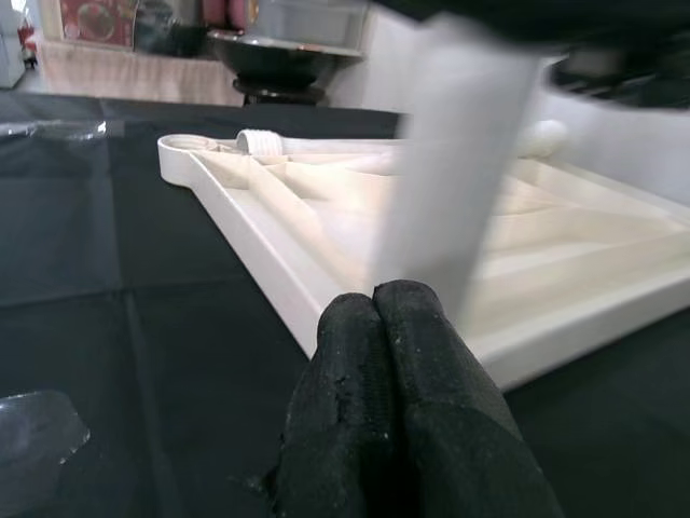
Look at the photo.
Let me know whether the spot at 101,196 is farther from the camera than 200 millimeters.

Yes

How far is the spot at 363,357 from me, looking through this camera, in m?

0.069 meters

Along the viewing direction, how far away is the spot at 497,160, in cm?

11.9 centimeters

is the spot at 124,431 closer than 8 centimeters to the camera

No

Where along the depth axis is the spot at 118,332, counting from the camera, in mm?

224 millimeters

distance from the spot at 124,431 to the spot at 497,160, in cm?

17.0 centimeters

